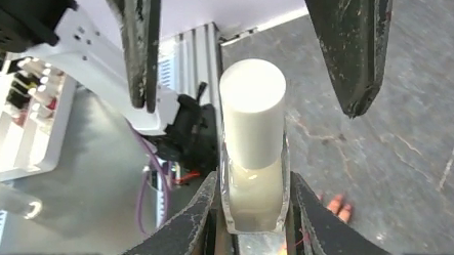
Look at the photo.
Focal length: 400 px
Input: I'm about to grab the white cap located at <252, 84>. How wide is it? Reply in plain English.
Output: For the white cap located at <252, 84>, the width is 1.5 centimetres.
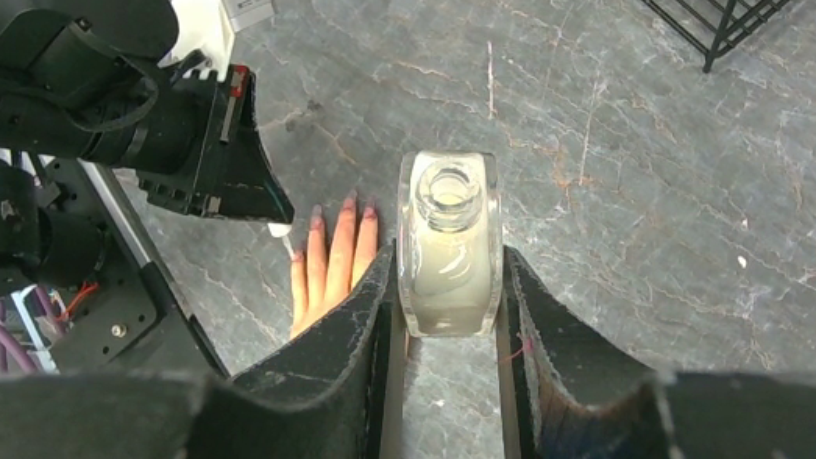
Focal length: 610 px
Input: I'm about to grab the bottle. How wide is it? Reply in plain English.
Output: For the bottle, the width is 2.1 centimetres.
